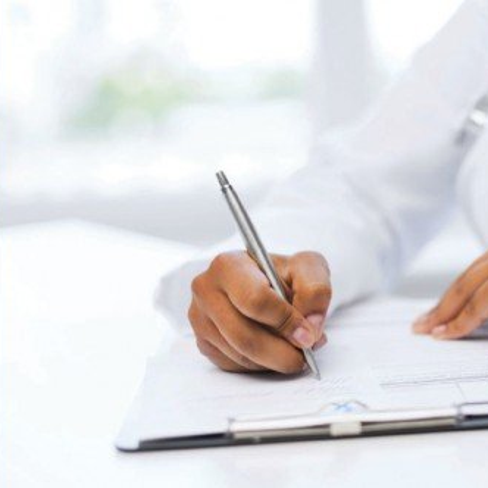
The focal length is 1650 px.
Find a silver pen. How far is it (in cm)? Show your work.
Position in the image: (257, 252)
Endpoints: (219, 172), (319, 378)
Size in pixels = √((319 - 219)² + (378 - 172)²) = 229 px
Real size ≈ 12.7 cm
Distance from the camera = focal length · real size / size in pixels = 1650 · 12.7 / 229 = 91.5 cm
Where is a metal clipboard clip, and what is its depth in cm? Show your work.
Position in the image: (340, 424)
Endpoints: (228, 429), (457, 415)
Size in pixels = √((457 - 228)² + (429 - 415)²) = 229 px
Real size ≈ 11.1 cm
Distance from the camera = focal length · real size / size in pixels = 1650 · 11.1 / 229 = 80.0 cm
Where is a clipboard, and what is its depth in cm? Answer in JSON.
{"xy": [357, 425], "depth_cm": 79.5}
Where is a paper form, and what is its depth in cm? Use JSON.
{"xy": [346, 377], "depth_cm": 87.4}
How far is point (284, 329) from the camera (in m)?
0.893
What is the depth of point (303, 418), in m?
0.797
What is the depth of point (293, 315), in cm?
89.3
